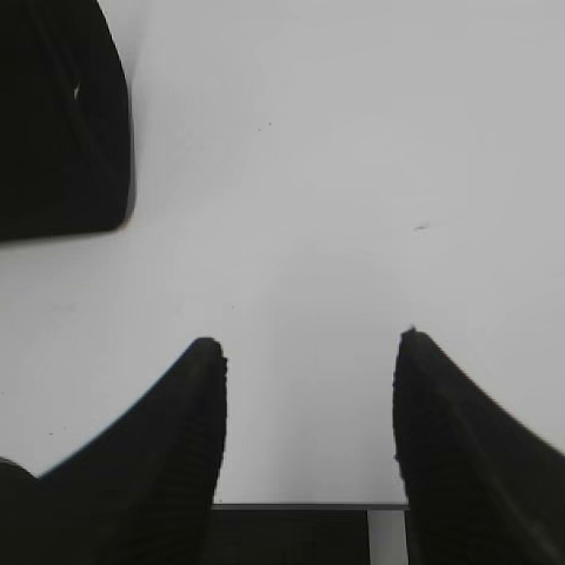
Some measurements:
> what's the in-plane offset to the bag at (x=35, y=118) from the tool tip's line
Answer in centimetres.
left 14.7, up 1.3
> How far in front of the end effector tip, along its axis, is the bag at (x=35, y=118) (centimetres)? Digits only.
22.5
